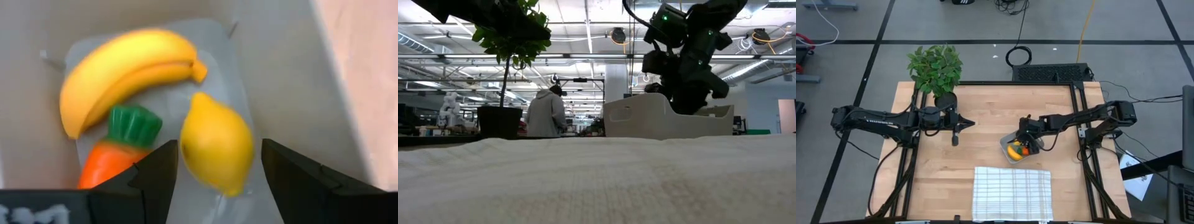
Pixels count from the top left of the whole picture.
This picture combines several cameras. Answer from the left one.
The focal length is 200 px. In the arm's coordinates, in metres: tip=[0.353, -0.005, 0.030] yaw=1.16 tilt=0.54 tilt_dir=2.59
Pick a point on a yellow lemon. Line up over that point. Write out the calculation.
Yellow lemon: at (218, 143)
Where the gripper would land: (219, 147)
Gap right in the image: about -0.002 m
Gap up in the image: about 0.002 m
Image right, in the arm's axes = (cos(yaw), sin(yaw)) = (cos(1.16), sin(1.16)) = (0.399, 0.917)
Image up, in the arm's axes = (-sin(yaw), cos(yaw)) = (-0.917, 0.399)
Move = gap right * image right + gap up * image up = -0.002 * (0.399, 0.917) + 0.002 * (-0.917, 0.399) = (-0.003, -0.001) m
Target = tip + move = (0.353, -0.005) + (-0.003, -0.001) = (0.350, -0.006) m
Length of the move = sqrt((-0.003)^2 + (-0.001)^2) = 0.003 m
Lined up before the move (within 0.02 m)? 0.003 < 0.02, so yes
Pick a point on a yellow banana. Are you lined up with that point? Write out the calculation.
Yellow banana: at (119, 69)
Where the gripper would land: (219, 147)
Gap right in the image: about -0.057 m
Gap up in the image: about 0.043 m
Image right, in the arm's axes = (cos(yaw), sin(yaw)) = (cos(1.16), sin(1.16)) = (0.399, 0.917)
Image up, in the arm's axes = (-sin(yaw), cos(yaw)) = (-0.917, 0.399)
Move = gap right * image right + gap up * image up = -0.057 * (0.399, 0.917) + 0.043 * (-0.917, 0.399) = (-0.062, -0.035) m
Target = tip + move = (0.353, -0.005) + (-0.062, -0.035) = (0.291, -0.040) m
Length of the move = sqrt((-0.062)^2 + (-0.035)^2) = 0.071 m
Lined up (within 0.02 m)? 0.071 >= 0.02, so no
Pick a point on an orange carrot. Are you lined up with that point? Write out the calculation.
Orange carrot: at (106, 162)
Where the gripper would land: (219, 147)
Gap right in the image: about -0.057 m
Gap up in the image: about -0.007 m
Image right, in the arm's axes = (cos(yaw), sin(yaw)) = (cos(1.16), sin(1.16)) = (0.399, 0.917)
Image up, in the arm's axes = (-sin(yaw), cos(yaw)) = (-0.917, 0.399)
Move = gap right * image right + gap up * image up = -0.057 * (0.399, 0.917) + (-0.007) * (-0.917, 0.399) = (-0.016, -0.055) m
Target = tip + move = (0.353, -0.005) + (-0.016, -0.055) = (0.337, -0.060) m
Length of the move = sqrt((-0.016)^2 + (-0.055)^2) = 0.057 m
Lined up (within 0.02 m)? 0.057 >= 0.02, so no
